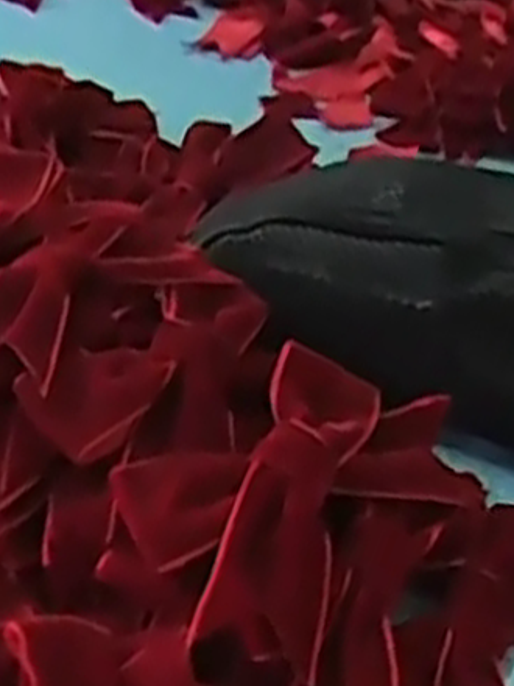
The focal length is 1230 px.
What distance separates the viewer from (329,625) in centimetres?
38.4

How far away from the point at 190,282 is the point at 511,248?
0.13m

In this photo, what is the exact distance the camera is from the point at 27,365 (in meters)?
0.42

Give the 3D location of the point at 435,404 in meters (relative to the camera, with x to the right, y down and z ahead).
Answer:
(0.065, 0.022, 0.447)

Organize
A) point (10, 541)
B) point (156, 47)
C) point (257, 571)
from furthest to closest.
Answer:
point (156, 47)
point (10, 541)
point (257, 571)

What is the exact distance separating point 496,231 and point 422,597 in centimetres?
16.0

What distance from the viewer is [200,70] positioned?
838 mm

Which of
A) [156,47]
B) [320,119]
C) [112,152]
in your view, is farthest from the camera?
[156,47]

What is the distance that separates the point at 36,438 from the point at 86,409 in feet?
0.06

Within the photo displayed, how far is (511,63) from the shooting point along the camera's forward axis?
0.73m

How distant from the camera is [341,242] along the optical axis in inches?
20.03

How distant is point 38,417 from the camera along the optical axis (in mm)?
409

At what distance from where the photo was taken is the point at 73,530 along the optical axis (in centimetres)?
39.8

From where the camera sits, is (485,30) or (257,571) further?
(485,30)

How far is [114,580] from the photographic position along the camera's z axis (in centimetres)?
39.3

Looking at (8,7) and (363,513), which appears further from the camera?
(8,7)

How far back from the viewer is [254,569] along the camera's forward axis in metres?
0.37

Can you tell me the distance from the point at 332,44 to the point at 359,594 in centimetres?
50.0

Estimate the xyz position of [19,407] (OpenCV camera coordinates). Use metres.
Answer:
(-0.079, 0.022, 0.413)

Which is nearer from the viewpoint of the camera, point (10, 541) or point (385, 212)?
point (10, 541)

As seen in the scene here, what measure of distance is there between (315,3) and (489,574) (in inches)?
22.02

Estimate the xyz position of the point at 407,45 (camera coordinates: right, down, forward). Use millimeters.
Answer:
(100, -197, 818)

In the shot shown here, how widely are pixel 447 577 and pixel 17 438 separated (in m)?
0.16
